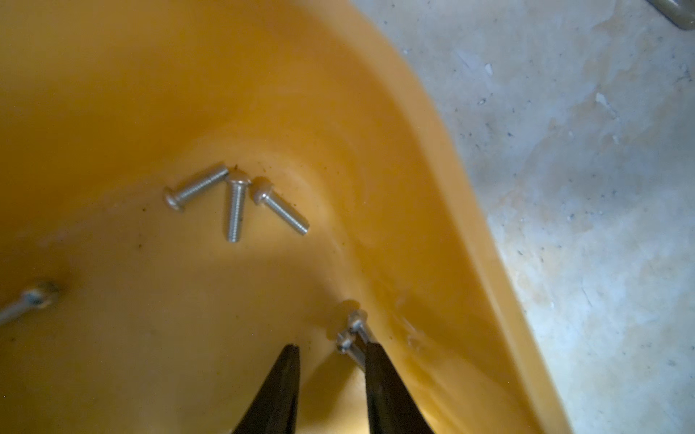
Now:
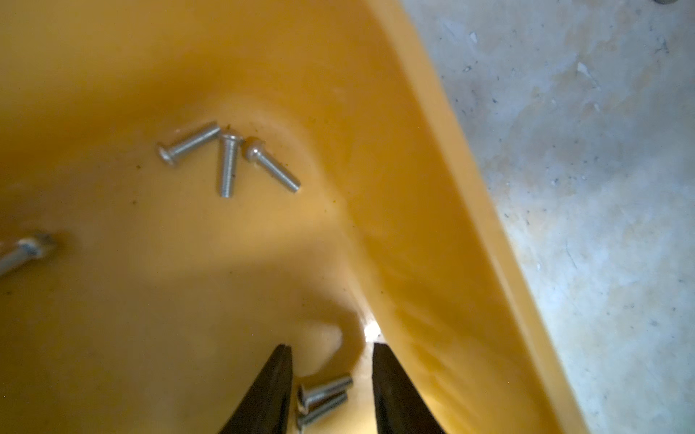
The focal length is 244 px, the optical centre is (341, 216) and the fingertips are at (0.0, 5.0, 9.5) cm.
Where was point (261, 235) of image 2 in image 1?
[267, 278]
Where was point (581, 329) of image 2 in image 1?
[595, 370]
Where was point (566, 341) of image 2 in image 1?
[579, 382]
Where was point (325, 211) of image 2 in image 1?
[333, 252]
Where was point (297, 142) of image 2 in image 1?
[306, 182]
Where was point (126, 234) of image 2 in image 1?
[130, 279]
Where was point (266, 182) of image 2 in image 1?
[274, 223]
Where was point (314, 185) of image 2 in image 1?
[323, 227]
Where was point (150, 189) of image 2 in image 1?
[155, 233]
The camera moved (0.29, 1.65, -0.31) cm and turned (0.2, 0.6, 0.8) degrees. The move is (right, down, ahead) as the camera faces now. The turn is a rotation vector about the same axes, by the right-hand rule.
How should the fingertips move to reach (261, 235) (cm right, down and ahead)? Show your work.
Same point in image 1: (267, 278)
Lens distortion: small
With the camera's turn undone = (267, 278) rotated by (-0.2, -0.6, -0.8) degrees = (265, 280)
Disparity in y = 280 − 235 = 45 px
Pixels from centre = 280 − 216 = 64 px
Depth = (focal length × move down − pixels from centre × move ahead) ÷ disparity = (244 × 1.65 − 64 × (-0.31)) ÷ 45 = (402.6 − (-19.84)) ÷ 45 = 422.44 ÷ 45 = 9.4 cm
Right of the camera = (x − centre x) × depth ÷ focal length = (261 − 341) × 9.4 ÷ 244 = -3.1 cm
Down from the camera = (y − centre y) × depth ÷ focal length = (235 − 216) × 9.4 ÷ 244 = 0.7 cm
From the fingertips = (right, down, depth) − fingertips = (-3.1, 0.7, 9.4) − (0.0, 5.0, 9.5) = (-3.1, -4.3, -0.1) cm
Between the fingers? no
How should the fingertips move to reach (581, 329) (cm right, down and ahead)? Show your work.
Same point in image 1: (595, 370)
Lens distortion: small
With the camera's turn undone = (595, 370) rotated by (-0.2, -0.6, -0.8) degrees = (592, 366)
Disparity in y = 366 − 329 = 37 px
Pixels from centre = 366 − 216 = 150 px
Depth = (focal length × move down − pixels from centre × move ahead) ÷ disparity = (244 × 1.65 − 150 × (-0.31)) ÷ 37 = (402.6 − (-46.5)) ÷ 37 = 449.1 ÷ 37 = 12.1 cm
Right of the camera ≈ 12.0 cm
Down from the camera ≈ 5.3 cm
From the fingertips = (right, down, depth) − fingertips = (12.0, 5.3, 12.1) − (0.0, 5.0, 9.5) = (12.0, 0.3, 2.6) cm
Between the fingers? no
